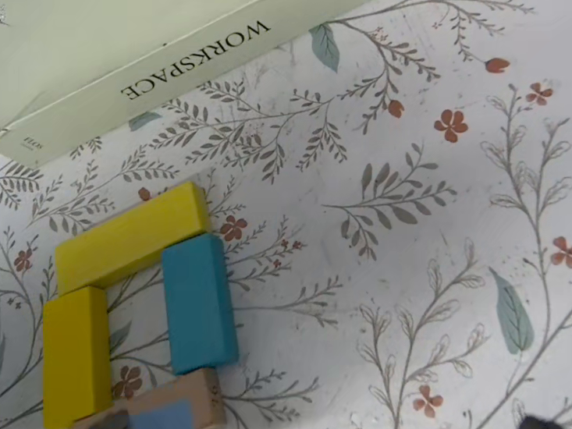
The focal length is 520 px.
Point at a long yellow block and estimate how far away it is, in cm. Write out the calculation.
Pixel: (104, 254)
Edges: (58, 278), (205, 205)
Size in the image = sqrt((205 - 58)**2 + (278 - 205)**2) = 164 px
Actual size ~ 9.3 cm
Depth = focal length * actual size / size in the image = 520 * 9.3 / 164 = 29.5 cm
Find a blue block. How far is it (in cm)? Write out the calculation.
Pixel: (198, 303)
Edges: (166, 308), (230, 299)
Size in the image = sqrt((230 - 166)**2 + (308 - 299)**2) = 65 px
Actual size ~ 3.3 cm
Depth = focal length * actual size / size in the image = 520 * 3.3 / 65 = 26.4 cm
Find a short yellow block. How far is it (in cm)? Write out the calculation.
Pixel: (73, 323)
Edges: (43, 359), (108, 357)
Size in the image = sqrt((108 - 43)**2 + (359 - 357)**2) = 65 px
Actual size ~ 3.4 cm
Depth = focal length * actual size / size in the image = 520 * 3.4 / 65 = 27.2 cm
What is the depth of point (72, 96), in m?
0.31
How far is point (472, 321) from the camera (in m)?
0.24
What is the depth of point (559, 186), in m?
0.25
